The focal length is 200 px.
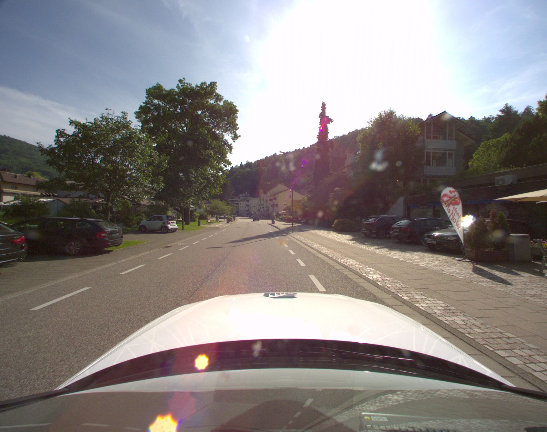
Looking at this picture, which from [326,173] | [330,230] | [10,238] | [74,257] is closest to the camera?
[10,238]

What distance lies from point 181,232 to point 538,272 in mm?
20707

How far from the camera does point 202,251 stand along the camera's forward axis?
359 inches

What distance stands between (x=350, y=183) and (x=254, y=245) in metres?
21.3

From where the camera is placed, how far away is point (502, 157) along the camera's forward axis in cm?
2156

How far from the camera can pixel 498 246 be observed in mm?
6935

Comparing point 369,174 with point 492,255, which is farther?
point 369,174

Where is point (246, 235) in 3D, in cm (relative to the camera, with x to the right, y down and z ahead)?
(-257, 167, 1689)

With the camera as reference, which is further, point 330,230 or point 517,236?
point 330,230

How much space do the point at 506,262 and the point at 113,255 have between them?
14132 mm

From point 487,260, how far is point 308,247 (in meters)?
6.35

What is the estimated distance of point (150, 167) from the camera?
10994 millimetres

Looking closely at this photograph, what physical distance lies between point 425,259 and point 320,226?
18.9m

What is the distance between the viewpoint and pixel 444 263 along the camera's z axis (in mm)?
6536

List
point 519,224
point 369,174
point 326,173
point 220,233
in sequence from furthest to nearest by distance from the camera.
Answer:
point 326,173, point 369,174, point 220,233, point 519,224

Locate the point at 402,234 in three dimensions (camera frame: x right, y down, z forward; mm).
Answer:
(6728, 1035, 10985)

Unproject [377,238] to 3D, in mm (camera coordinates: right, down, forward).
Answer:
(6577, 1550, 13454)

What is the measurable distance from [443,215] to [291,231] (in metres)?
12.3

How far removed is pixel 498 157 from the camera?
22369mm

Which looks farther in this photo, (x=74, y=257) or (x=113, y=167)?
(x=113, y=167)

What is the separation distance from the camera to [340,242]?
1173cm

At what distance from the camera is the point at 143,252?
30.0 feet

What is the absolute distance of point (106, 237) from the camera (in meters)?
8.31
